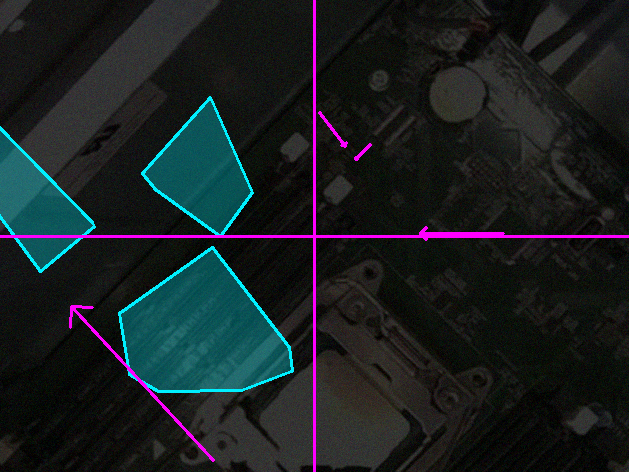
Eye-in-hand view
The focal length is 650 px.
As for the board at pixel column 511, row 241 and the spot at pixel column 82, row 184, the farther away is the board at pixel column 511, row 241.
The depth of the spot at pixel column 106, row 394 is 23.5 centimetres.
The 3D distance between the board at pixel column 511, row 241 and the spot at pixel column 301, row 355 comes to 8.6 centimetres.
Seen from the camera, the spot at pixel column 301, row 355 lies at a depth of 23.1 centimetres.
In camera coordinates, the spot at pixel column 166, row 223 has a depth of 23.3 centimetres.
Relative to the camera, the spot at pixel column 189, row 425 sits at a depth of 23.6 centimetres.
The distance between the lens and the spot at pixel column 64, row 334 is 23.3 centimetres.
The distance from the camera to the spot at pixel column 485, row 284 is 23.6 centimetres.
